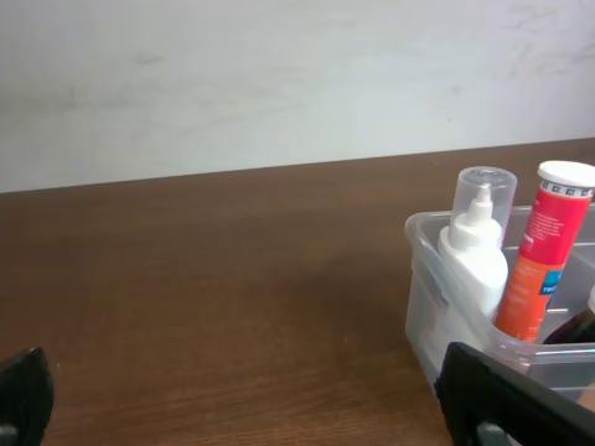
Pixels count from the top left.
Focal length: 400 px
As seen in the photo, which lies farther from the camera: the white bottle or the container seen at x=565, y=366?
For the white bottle versus the container seen at x=565, y=366, the deeper object is the white bottle.
What is the maximum extent of the white bottle?
Based on the photo, the length of the white bottle is estimated at 6.5 cm.
How wide do my fingers need to spread to hold the white bottle?
The white bottle is approximately 3.2 cm in width.
